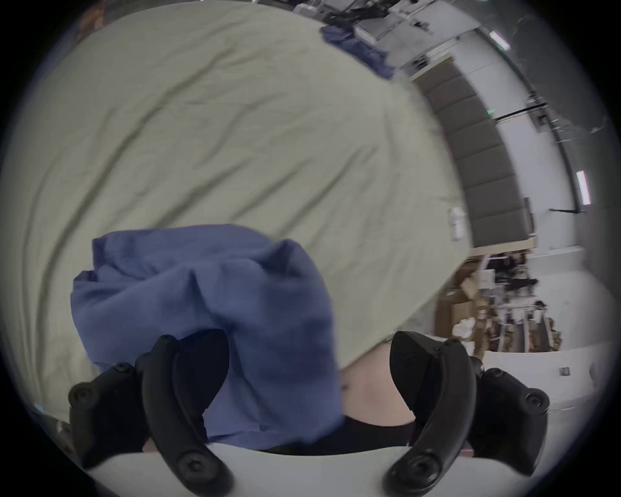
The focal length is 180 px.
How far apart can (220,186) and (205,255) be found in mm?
77

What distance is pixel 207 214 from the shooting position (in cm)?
15.9

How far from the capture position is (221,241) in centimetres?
15.8

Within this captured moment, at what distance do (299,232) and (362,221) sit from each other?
4.26 inches

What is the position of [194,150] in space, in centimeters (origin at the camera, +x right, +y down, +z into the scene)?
(-12.5, -10.6, 15.4)

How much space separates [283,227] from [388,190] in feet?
0.755

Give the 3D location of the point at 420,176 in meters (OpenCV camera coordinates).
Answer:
(0.296, -0.196, 0.415)

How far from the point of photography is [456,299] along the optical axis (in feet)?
4.328

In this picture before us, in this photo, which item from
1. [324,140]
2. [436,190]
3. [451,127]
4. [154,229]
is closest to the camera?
[154,229]

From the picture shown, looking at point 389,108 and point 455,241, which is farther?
point 455,241

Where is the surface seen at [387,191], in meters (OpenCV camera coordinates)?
(0.143, -0.108, 0.312)

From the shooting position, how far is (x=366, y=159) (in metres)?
0.292

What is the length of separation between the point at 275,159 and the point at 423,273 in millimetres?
372

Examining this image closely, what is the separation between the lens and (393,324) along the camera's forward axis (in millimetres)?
286

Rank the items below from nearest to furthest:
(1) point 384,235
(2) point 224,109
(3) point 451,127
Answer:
(2) point 224,109 → (1) point 384,235 → (3) point 451,127

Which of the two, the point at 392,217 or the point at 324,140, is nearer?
the point at 324,140

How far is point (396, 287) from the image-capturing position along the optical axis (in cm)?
29.9

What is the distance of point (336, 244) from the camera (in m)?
0.235

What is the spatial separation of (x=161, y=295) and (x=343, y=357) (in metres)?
0.228

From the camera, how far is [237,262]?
134 millimetres

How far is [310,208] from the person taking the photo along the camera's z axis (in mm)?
220

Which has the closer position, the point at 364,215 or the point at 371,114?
the point at 364,215

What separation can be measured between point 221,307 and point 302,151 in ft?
0.687
